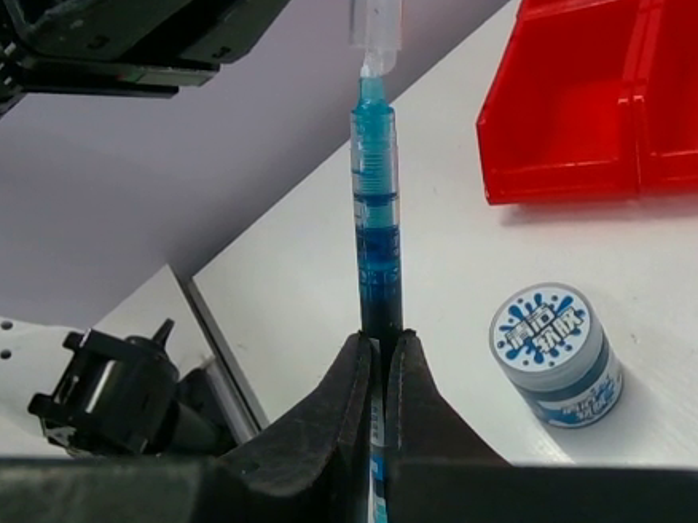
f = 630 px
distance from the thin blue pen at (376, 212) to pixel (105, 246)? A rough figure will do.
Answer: ~64 cm
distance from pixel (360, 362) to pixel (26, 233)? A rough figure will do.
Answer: ~64 cm
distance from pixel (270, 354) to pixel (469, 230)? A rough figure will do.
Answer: ~21 cm
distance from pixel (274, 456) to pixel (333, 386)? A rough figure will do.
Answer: ~3 cm
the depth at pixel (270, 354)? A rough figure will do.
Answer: ~57 cm
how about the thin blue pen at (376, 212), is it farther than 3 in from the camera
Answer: yes
